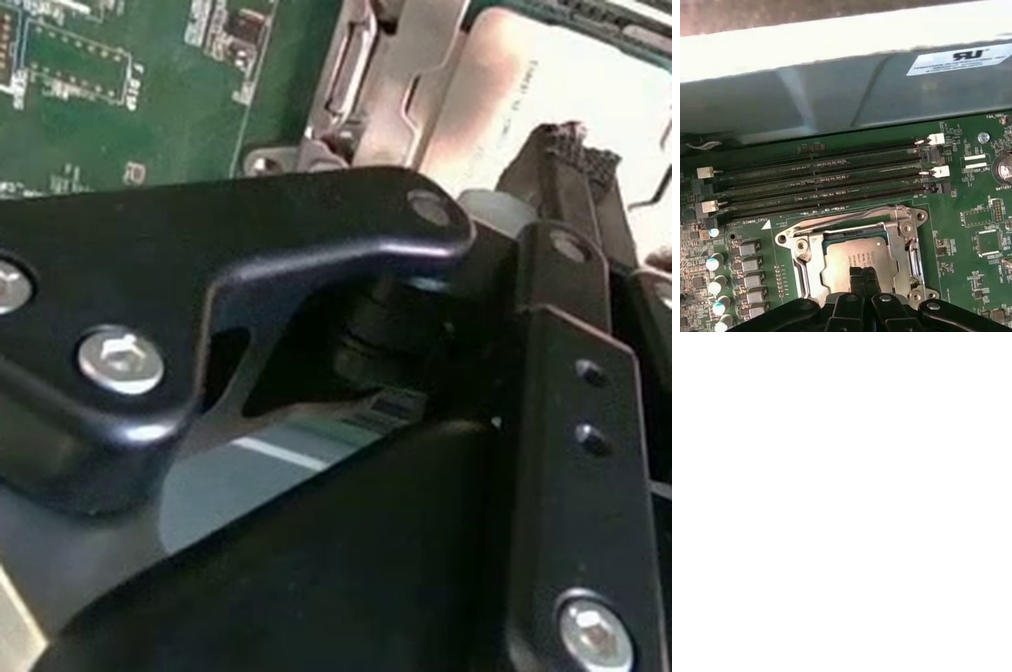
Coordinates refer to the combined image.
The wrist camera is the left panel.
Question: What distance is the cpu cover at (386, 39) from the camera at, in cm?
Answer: 16.1 cm or so.

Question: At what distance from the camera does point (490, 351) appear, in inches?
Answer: 4.1 in, roughly.

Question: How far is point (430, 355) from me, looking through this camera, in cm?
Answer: Estimated at 11.3 cm.

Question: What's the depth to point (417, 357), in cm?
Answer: Roughly 11.3 cm.

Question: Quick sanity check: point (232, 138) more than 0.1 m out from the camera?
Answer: Yes

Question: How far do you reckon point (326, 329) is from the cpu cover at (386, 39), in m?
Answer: Somewhere around 0.073 m.

